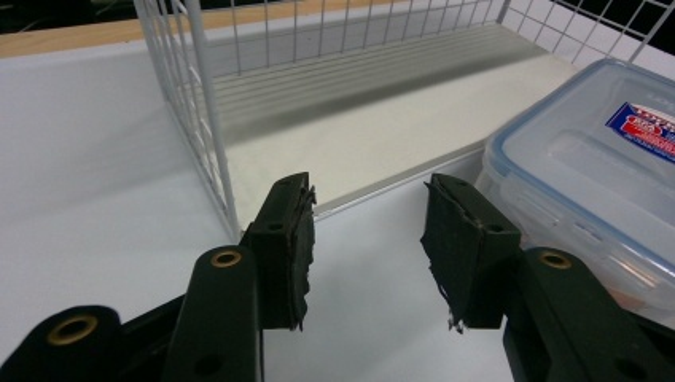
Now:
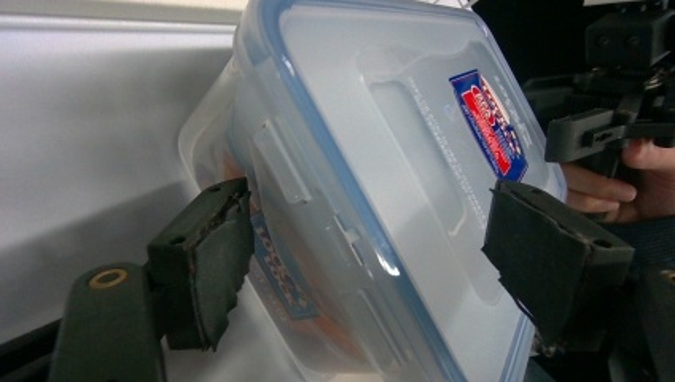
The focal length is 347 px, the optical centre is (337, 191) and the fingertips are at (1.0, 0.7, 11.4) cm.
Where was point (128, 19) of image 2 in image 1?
[411, 175]
